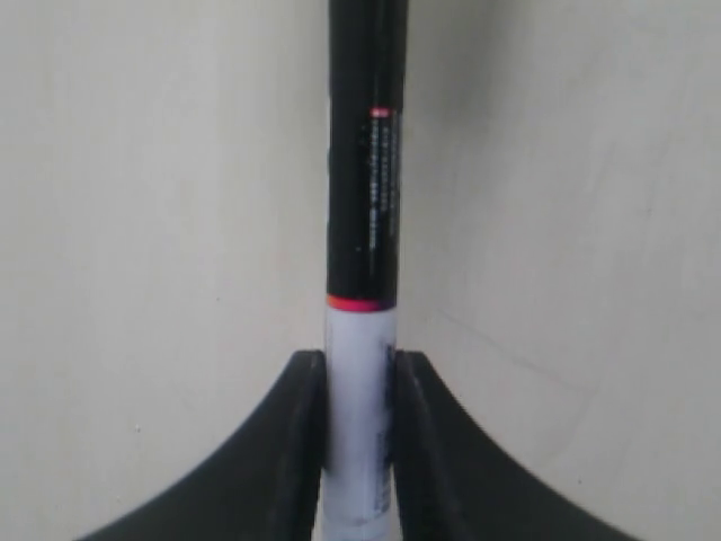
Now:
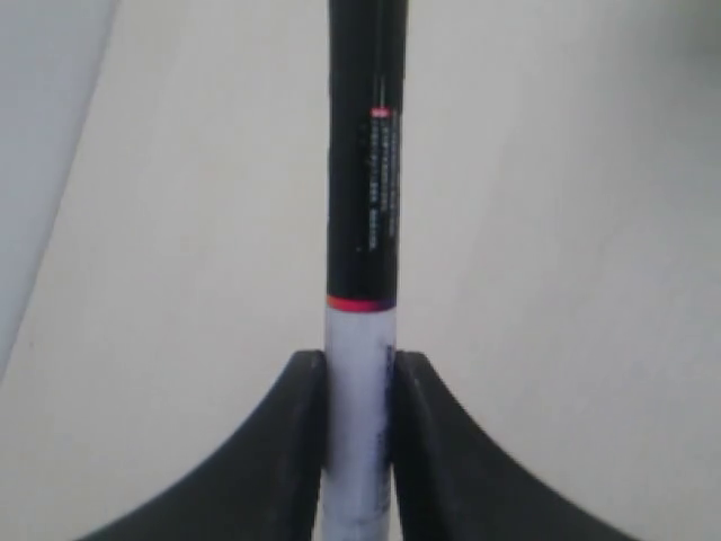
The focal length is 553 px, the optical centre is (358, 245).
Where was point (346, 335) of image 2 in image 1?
moved
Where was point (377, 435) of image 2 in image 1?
moved
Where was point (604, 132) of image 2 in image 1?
out of view
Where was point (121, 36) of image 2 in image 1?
out of view
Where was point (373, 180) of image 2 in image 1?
moved
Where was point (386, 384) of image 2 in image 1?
moved
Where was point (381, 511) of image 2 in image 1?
moved
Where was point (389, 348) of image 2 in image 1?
moved
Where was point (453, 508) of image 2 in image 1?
on the gripper
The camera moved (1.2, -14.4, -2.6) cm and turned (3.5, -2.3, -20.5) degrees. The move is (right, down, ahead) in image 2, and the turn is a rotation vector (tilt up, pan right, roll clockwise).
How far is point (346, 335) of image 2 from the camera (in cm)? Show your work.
Same point in image 1: it moved, so can't triangulate
Depth ≈ 10.2 cm
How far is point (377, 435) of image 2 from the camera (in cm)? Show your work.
Same point in image 1: it moved, so can't triangulate
Depth ≈ 10.5 cm
